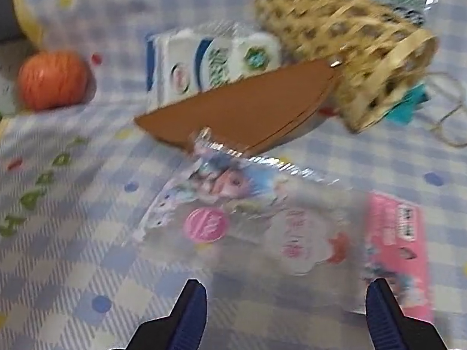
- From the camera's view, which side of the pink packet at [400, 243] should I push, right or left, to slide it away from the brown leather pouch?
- left
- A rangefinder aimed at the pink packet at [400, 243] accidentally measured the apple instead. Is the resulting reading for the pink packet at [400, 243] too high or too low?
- too high
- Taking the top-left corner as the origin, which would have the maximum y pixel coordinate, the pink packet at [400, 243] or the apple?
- the pink packet
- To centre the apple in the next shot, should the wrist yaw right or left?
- left
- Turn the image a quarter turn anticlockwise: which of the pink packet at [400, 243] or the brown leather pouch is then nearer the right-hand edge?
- the pink packet
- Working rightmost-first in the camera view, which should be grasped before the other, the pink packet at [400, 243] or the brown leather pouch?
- the pink packet
